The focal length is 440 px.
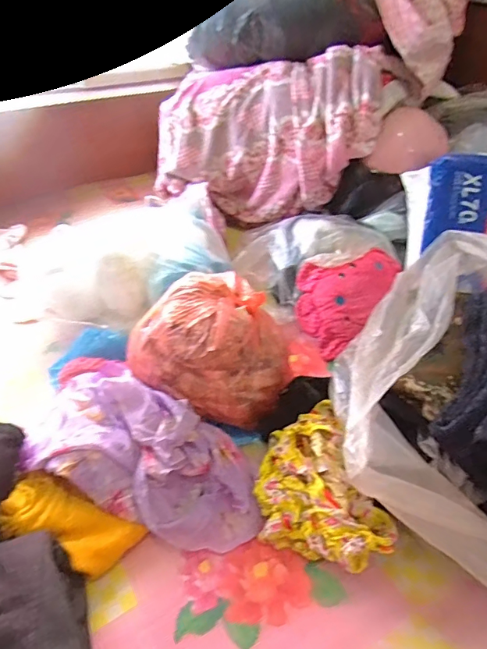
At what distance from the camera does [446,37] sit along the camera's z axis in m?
1.074

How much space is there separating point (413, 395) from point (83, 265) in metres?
0.790

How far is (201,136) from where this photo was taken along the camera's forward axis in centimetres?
136.5

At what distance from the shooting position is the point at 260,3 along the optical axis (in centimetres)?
117.4

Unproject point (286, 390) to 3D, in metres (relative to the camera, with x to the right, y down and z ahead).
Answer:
(0.085, 0.131, 0.880)

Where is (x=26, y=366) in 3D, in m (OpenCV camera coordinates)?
(-0.520, 0.100, 1.057)

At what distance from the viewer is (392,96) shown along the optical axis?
1.200 m

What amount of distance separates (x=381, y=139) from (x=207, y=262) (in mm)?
639

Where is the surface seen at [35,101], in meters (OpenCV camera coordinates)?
(-0.775, -0.833, 1.648)

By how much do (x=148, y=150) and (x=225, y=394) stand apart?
1560 mm

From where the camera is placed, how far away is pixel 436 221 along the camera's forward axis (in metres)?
1.029

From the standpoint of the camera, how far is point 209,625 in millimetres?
614

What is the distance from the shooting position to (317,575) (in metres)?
0.658

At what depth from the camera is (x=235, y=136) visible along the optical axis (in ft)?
4.334

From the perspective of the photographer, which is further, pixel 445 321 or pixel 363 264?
pixel 363 264

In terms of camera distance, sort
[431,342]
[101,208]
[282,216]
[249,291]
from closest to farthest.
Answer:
1. [431,342]
2. [249,291]
3. [282,216]
4. [101,208]

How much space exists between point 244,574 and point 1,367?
2.419 feet

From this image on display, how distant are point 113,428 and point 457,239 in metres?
0.713

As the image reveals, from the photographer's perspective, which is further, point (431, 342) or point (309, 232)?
point (309, 232)

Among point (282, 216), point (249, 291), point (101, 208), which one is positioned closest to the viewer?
point (249, 291)

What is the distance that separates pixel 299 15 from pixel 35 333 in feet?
3.624

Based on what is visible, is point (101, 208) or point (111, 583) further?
point (101, 208)

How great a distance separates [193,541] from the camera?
67.2cm
